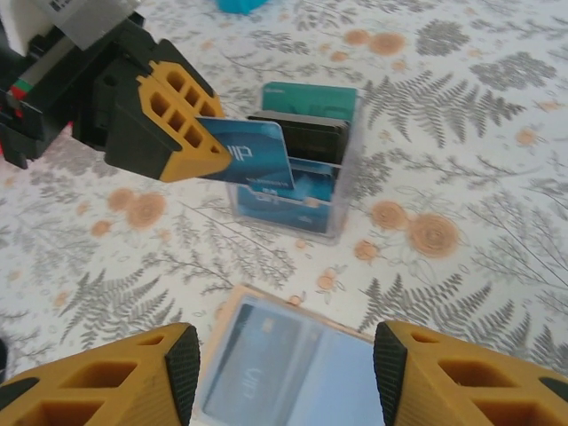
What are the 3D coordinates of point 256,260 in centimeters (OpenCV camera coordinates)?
(-2.6, 4.4, 32.3)

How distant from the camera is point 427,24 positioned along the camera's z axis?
415 millimetres

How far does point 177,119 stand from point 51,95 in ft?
0.189

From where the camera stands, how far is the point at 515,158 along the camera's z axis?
1.015 ft

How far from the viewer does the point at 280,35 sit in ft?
1.552

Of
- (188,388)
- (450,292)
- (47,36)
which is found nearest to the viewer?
(188,388)

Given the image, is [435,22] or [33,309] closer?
[33,309]

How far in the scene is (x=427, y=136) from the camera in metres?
0.342

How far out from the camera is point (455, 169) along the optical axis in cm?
31.9

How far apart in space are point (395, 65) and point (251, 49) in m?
0.195

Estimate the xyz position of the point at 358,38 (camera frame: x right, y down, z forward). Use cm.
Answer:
(9.1, -21.6, 43.3)

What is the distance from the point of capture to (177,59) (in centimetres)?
18.6

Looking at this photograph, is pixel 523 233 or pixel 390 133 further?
pixel 390 133

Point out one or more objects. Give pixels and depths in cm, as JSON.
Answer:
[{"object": "blue card", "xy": [253, 158], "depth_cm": 20.2}, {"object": "black card", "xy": [297, 133], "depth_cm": 30.5}, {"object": "teal card", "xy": [311, 96], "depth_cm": 31.5}]

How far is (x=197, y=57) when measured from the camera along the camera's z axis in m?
0.494

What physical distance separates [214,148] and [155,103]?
39mm

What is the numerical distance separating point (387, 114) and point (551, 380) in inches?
13.26

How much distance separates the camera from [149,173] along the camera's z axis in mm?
197
